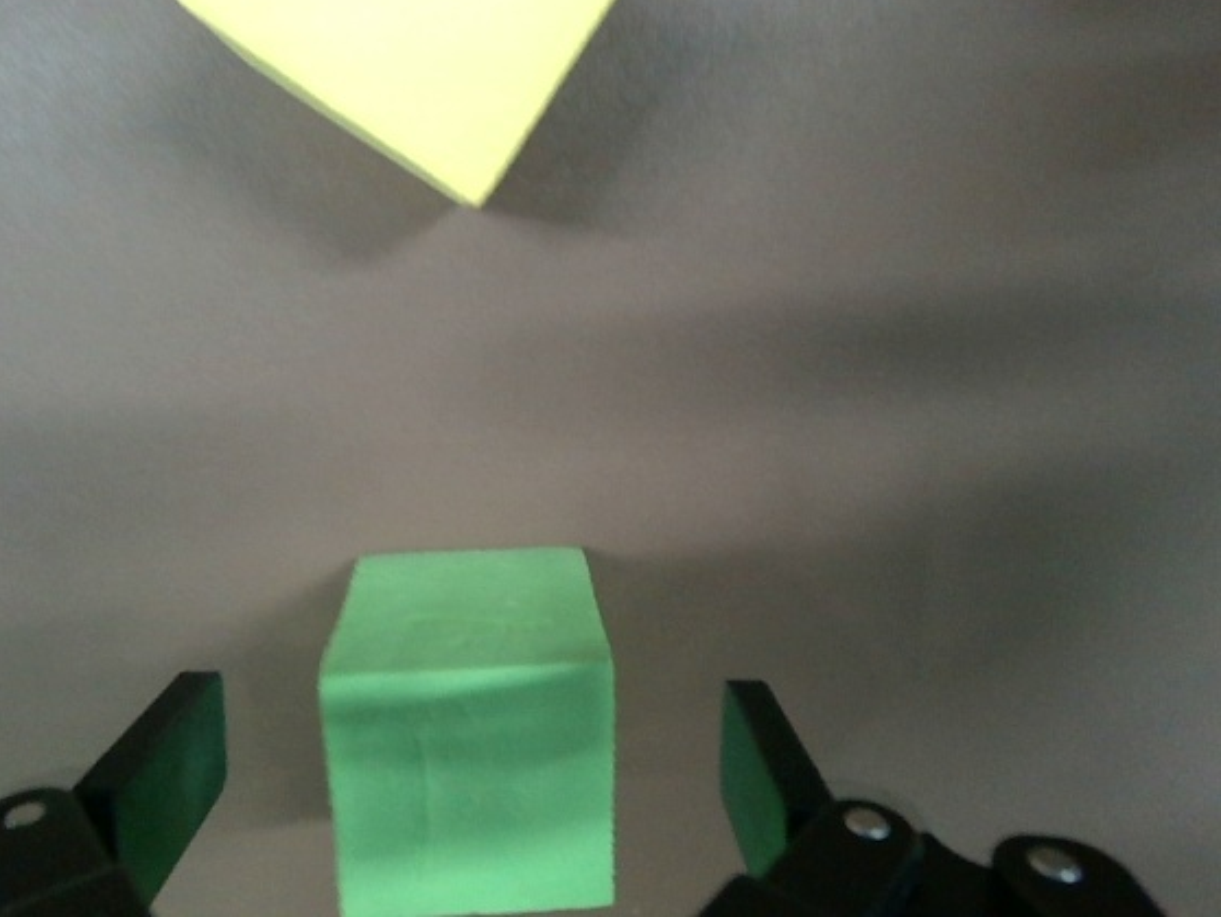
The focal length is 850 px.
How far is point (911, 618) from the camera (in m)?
0.245
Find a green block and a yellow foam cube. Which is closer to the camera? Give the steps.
Green block: pixel (469, 664), depth ≈ 17.7 cm
Yellow foam cube: pixel (425, 3), depth ≈ 14.1 cm
Comparison: 14.1 < 17.7
Answer: yellow foam cube
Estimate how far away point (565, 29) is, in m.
0.144
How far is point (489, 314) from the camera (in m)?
0.215
